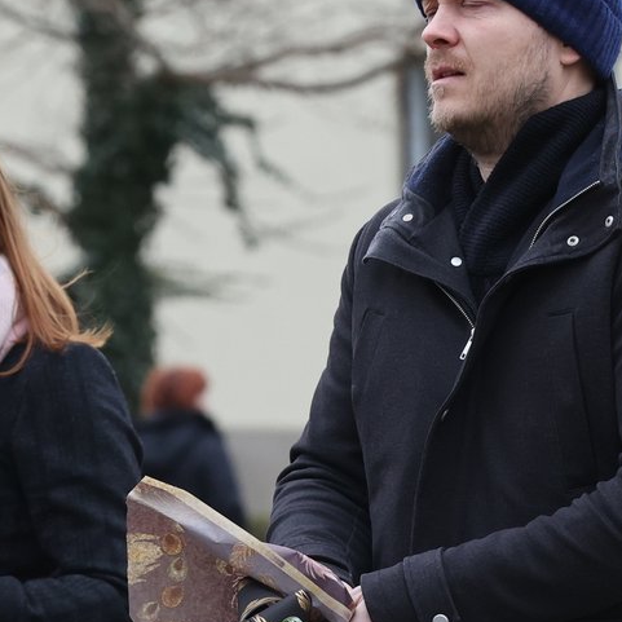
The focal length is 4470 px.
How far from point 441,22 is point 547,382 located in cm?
55

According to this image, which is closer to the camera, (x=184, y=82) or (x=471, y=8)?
(x=471, y=8)

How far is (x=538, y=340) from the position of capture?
5938mm

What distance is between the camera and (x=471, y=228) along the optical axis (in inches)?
246

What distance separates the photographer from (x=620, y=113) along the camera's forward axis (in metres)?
6.15

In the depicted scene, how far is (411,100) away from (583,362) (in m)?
28.7

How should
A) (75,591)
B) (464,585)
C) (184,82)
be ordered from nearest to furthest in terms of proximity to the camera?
1. (464,585)
2. (75,591)
3. (184,82)

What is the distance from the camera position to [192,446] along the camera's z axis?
23316 mm

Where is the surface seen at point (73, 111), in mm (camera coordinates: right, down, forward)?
(-1877, -1571, 35310)

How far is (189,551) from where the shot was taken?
5.99m

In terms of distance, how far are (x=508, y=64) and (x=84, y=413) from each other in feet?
6.12

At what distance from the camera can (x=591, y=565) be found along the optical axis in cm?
561

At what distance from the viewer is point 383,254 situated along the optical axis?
249 inches

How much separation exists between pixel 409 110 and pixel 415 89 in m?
0.30

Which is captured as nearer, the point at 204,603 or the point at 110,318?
the point at 204,603

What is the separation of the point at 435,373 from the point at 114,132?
2327cm

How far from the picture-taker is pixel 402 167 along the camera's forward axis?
35059 millimetres

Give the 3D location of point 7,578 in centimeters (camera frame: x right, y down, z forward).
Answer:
(-51, 45, 744)

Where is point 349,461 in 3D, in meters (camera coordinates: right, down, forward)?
(0.06, 0.22, 6.68)

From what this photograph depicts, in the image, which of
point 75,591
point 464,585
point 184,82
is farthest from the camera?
point 184,82

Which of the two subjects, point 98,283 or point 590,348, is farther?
point 98,283

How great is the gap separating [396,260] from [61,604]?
1.39 meters

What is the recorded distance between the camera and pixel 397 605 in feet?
18.9
